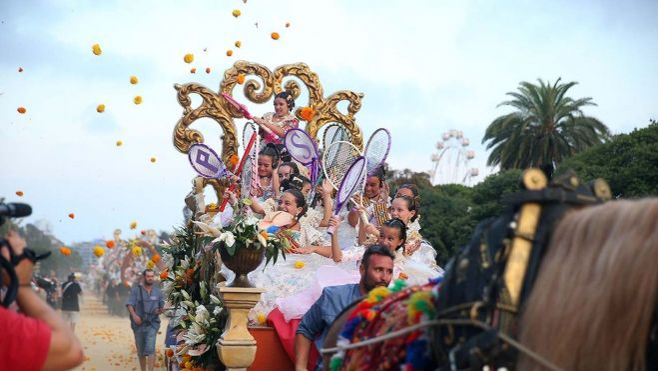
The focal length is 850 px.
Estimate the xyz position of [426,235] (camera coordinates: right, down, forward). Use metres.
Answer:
(3.90, 1.99, 33.66)

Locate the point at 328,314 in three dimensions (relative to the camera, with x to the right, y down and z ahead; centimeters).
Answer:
(-1, 89, 583)

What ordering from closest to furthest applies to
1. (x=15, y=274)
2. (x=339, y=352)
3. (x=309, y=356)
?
(x=15, y=274), (x=339, y=352), (x=309, y=356)

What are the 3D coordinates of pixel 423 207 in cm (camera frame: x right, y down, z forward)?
(406, 94, 3616)

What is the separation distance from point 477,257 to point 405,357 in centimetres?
52

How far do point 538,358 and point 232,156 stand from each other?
7097 millimetres

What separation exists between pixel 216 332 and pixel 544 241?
5.09m

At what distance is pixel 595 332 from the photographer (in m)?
2.43

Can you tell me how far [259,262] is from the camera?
6.93 m

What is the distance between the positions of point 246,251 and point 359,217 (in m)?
1.85

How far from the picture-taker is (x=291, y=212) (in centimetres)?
811

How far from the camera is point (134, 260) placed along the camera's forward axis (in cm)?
2814

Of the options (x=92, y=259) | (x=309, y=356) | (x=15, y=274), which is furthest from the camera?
(x=92, y=259)

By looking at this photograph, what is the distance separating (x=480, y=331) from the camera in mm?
2604

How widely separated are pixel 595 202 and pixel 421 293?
68 centimetres

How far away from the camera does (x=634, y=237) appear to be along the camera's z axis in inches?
96.0

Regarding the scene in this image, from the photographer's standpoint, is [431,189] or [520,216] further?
[431,189]

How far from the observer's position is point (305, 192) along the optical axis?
9086 millimetres

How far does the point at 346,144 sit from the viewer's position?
8.73m

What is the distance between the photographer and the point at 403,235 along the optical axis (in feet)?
23.4

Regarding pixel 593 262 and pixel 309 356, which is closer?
pixel 593 262

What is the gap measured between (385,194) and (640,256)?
6.59 metres

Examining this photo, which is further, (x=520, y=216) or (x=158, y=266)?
(x=158, y=266)
